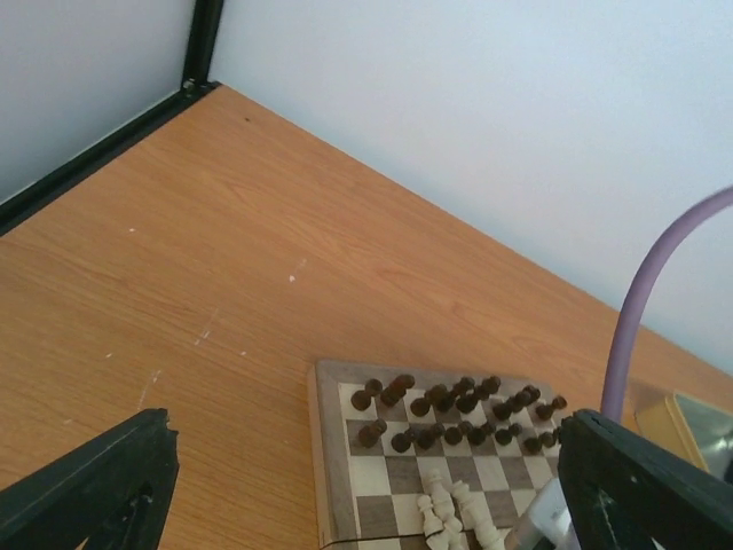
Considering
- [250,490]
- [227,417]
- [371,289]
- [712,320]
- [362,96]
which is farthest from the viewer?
[712,320]

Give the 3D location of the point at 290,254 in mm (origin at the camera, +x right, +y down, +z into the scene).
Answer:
(-80, -24, 496)

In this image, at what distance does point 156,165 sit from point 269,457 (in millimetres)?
337

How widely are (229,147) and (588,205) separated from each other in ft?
1.72

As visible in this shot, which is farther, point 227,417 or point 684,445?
point 684,445

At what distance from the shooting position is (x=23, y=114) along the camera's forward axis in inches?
16.06

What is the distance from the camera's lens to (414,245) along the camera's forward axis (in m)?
0.61

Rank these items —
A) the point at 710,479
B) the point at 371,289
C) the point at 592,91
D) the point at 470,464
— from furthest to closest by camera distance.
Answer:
the point at 592,91, the point at 371,289, the point at 470,464, the point at 710,479

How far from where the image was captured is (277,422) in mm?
368

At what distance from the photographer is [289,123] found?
2.185 feet

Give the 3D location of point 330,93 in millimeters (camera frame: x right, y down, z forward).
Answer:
(-47, -267, 653)

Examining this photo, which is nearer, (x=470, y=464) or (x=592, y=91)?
(x=470, y=464)

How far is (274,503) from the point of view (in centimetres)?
32.7

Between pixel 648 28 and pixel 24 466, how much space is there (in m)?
0.72

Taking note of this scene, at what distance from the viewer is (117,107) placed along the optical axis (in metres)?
0.55

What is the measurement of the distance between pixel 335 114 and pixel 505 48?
252mm

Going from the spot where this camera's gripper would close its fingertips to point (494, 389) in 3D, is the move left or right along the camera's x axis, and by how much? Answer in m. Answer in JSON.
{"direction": "right", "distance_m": 0.117}

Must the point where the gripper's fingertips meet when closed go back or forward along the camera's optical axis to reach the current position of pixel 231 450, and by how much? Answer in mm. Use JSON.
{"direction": "forward", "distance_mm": 242}

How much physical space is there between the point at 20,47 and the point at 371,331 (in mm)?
401

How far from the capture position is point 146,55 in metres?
0.55

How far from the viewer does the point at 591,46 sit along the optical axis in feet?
1.78

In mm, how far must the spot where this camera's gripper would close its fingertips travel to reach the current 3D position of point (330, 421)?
280

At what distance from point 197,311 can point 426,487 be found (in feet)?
0.81

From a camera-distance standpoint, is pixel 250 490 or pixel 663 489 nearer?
pixel 663 489

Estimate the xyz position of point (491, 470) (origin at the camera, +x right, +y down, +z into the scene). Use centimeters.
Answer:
(11.6, 17.5, 40.1)

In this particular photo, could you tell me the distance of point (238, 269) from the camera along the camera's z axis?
45.0 cm

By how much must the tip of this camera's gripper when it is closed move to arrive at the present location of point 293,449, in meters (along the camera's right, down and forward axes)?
(-0.057, 0.104, 0.264)
